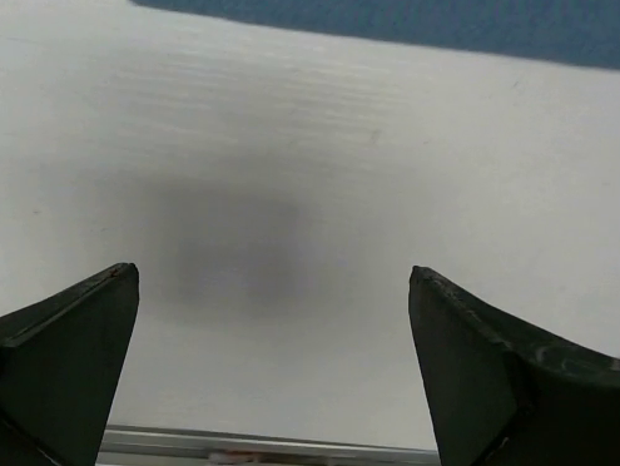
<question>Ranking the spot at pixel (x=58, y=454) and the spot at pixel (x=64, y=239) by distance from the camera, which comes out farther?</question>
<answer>spot at pixel (x=64, y=239)</answer>
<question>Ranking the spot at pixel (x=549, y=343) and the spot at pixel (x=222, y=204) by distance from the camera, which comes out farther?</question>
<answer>spot at pixel (x=222, y=204)</answer>
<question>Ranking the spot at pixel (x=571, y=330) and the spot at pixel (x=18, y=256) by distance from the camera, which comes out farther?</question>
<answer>spot at pixel (x=571, y=330)</answer>
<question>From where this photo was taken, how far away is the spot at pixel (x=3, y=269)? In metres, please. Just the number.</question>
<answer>0.251</answer>
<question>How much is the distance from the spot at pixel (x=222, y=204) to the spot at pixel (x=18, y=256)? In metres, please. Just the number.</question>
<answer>0.111</answer>
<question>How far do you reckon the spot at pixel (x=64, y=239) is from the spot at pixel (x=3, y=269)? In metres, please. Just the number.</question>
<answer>0.040</answer>
